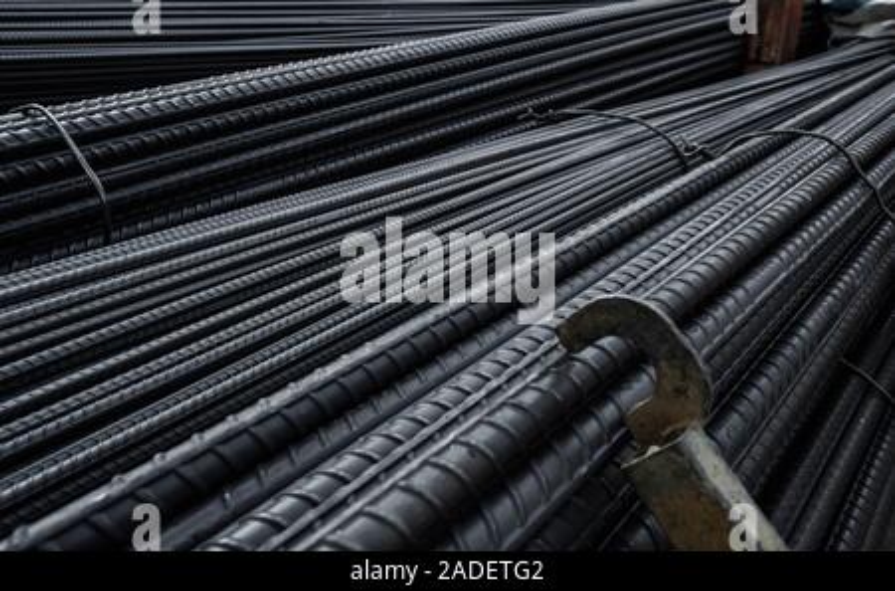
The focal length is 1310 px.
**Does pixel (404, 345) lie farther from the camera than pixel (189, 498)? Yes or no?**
Yes

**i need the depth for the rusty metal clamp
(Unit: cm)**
Approximately 76.9 cm

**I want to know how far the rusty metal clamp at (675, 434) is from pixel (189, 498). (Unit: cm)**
Approximately 28.5 cm

